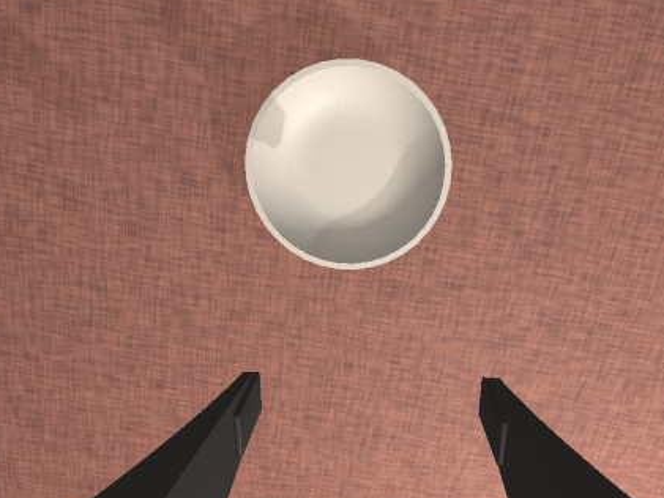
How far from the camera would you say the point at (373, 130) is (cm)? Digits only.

21.8

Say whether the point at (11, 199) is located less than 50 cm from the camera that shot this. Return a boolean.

true

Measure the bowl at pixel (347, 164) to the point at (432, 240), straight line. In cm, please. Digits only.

6.0

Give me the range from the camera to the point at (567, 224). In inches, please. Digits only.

8.8

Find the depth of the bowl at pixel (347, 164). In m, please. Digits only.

0.223

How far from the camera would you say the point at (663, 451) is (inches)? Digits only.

9.9

